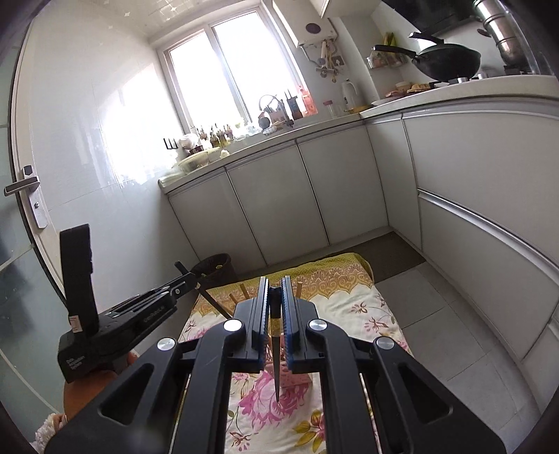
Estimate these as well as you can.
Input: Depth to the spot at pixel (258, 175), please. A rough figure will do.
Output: 112 cm.
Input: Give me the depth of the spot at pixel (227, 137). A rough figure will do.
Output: 159 cm.
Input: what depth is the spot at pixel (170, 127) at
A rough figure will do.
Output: 140 cm.
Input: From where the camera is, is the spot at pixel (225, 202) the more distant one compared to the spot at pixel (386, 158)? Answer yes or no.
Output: Yes.
